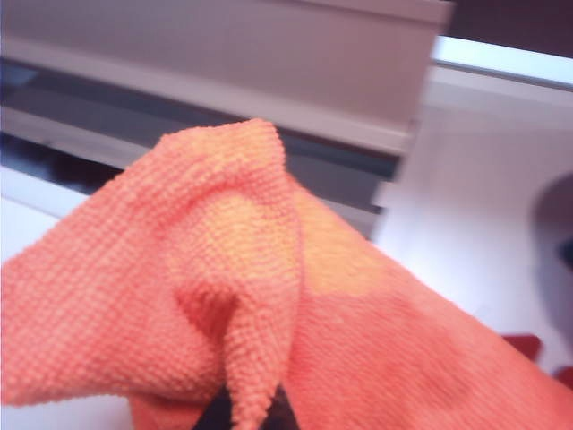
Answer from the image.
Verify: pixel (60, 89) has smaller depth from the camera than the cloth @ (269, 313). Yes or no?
No.
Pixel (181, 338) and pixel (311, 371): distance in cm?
4.2
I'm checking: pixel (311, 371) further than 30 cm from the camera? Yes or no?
No.
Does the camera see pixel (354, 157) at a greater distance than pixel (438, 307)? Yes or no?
Yes.
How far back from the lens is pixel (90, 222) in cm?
9.1
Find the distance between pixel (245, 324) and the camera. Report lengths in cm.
9.2
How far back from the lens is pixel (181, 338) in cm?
9.7
